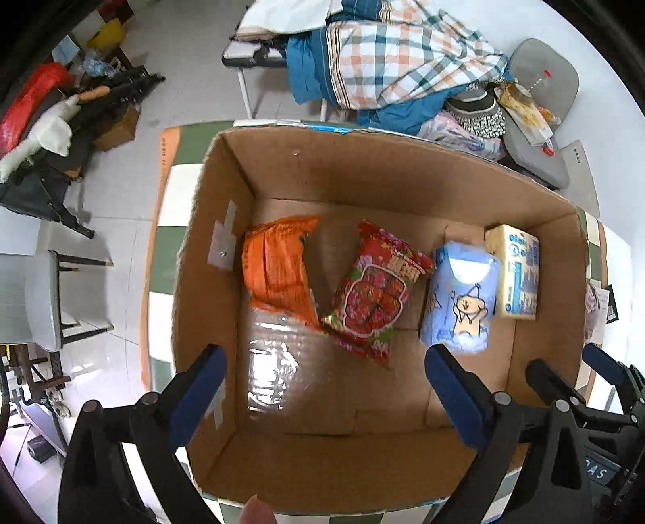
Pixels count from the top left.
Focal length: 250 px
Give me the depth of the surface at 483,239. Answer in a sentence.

The camera's distance to the surface at 483,239 comes out to 24.4 cm.

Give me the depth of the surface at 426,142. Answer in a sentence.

The camera's distance to the surface at 426,142 comes out to 13.8 cm.

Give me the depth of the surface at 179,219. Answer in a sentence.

The camera's distance to the surface at 179,219 comes out to 24.1 cm.

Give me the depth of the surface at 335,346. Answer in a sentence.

The camera's distance to the surface at 335,346 comes out to 23.0 cm.

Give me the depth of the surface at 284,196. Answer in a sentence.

The camera's distance to the surface at 284,196 comes out to 22.9 cm.

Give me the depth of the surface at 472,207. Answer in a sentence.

The camera's distance to the surface at 472,207 comes out to 20.7 cm.

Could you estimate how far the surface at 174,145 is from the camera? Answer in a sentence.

Measured from the camera, the surface at 174,145 is 25.0 cm away.

